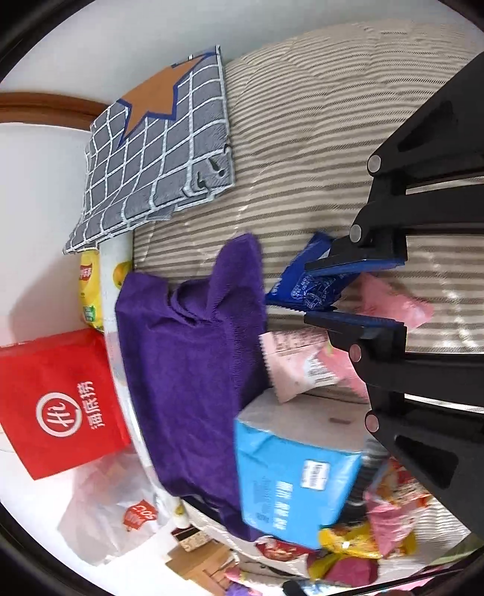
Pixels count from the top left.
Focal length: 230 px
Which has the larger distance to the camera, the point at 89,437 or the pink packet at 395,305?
the point at 89,437
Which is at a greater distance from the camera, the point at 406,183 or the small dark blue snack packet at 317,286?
the small dark blue snack packet at 317,286
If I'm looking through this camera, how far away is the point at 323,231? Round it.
0.15 m
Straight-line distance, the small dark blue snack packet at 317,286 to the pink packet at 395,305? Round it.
0.05 m
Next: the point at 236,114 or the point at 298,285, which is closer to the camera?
the point at 298,285
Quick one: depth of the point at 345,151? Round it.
0.13 m
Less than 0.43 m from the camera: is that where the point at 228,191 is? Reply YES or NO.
YES
